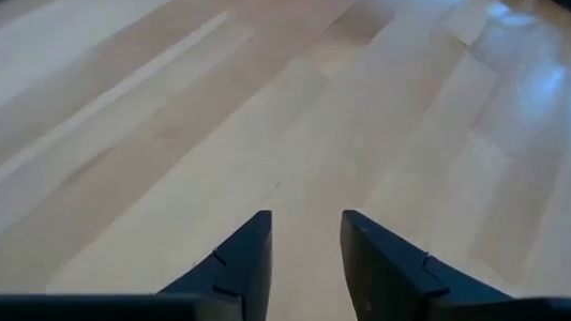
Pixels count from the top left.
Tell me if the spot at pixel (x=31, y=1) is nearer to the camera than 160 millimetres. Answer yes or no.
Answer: no
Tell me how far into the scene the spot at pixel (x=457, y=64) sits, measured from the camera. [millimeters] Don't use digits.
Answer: four hundred twelve millimetres
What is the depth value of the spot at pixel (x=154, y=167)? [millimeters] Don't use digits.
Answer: two hundred seventy-two millimetres
